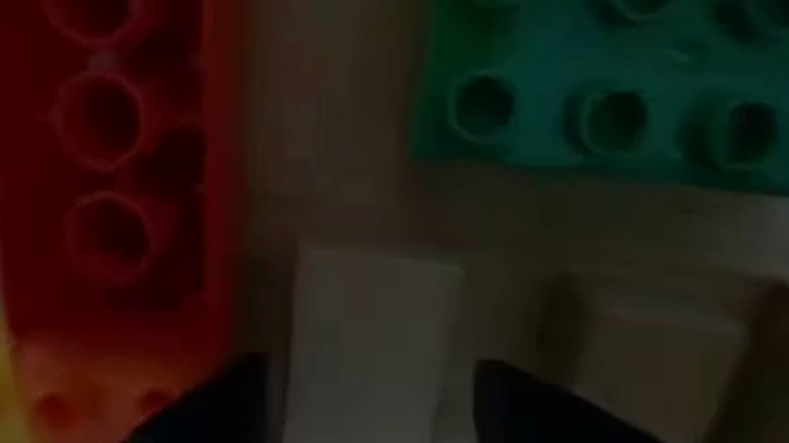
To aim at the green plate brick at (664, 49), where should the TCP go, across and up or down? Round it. right by 1 in / up by 2 in
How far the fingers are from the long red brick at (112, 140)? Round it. around 2 in
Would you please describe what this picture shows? It is a dim close-up of a red and a green toy brick, both with hollow tubes showing, along with an orange piece and two pale blocks on a brownish surface, with dark gripper tips at the bottom edge.
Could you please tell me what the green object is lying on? The green object is lying on a brownish flat surface.
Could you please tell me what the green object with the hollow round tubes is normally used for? It is a toy building brick, normally used for clicking together with other bricks to build things.
